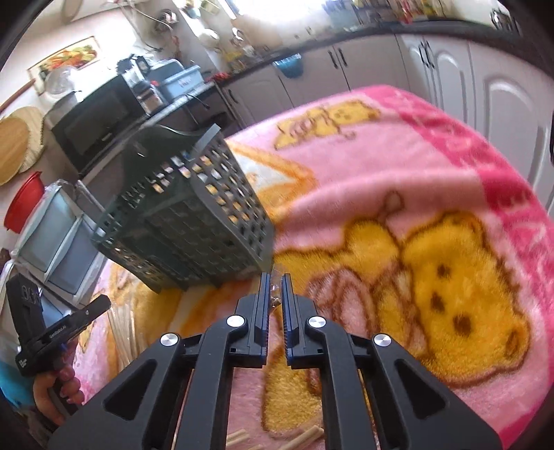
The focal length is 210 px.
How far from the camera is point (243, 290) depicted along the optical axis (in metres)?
0.188

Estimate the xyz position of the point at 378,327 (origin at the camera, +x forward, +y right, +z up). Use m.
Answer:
(0.118, 0.069, -0.067)

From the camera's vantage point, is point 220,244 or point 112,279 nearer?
point 220,244

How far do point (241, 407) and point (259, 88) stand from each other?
155.7 centimetres

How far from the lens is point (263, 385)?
0.401 ft

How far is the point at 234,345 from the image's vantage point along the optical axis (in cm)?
7.0

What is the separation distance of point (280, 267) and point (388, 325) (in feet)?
0.346

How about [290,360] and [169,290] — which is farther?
[169,290]

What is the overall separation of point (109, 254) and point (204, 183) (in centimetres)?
16.7

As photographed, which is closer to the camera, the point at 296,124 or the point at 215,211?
the point at 215,211

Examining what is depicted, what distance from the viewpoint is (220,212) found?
13.6 centimetres

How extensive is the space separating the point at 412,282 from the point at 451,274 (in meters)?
0.033

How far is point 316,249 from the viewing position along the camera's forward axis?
0.185 meters

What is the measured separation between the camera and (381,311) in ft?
0.410

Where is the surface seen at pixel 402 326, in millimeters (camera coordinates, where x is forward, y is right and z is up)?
(111, 84, -65)

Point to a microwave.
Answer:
[100,121]

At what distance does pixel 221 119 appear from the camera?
4.264ft

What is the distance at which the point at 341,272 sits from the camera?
0.159m
